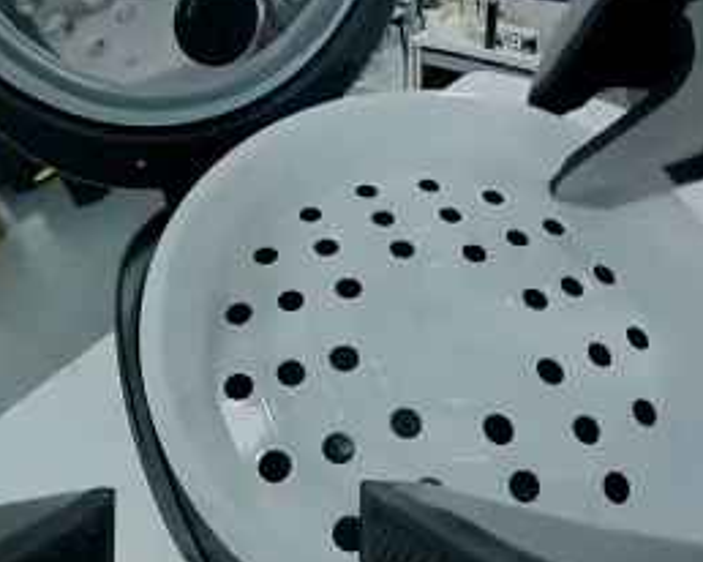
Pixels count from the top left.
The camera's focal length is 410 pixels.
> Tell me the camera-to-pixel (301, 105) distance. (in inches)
9.0 inches.
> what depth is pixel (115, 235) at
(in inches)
64.0 inches.
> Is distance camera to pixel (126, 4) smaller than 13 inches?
Yes.
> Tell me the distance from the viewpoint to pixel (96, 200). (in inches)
70.9 inches.
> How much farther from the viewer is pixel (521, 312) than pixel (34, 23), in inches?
2.8 inches.
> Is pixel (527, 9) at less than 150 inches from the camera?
Yes.
